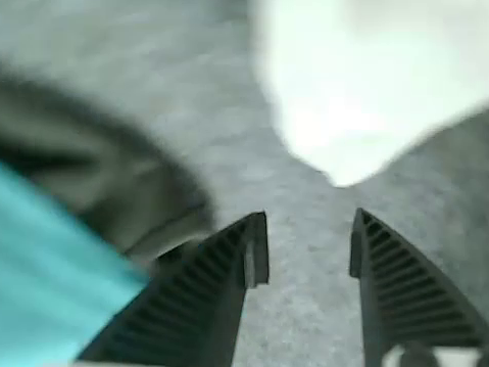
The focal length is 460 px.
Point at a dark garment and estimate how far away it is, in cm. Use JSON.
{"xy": [83, 167], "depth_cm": 17.5}
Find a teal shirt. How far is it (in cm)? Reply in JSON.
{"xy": [31, 270], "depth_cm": 16.0}
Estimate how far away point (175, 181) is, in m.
0.19
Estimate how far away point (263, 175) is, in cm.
19.9
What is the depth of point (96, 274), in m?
0.16
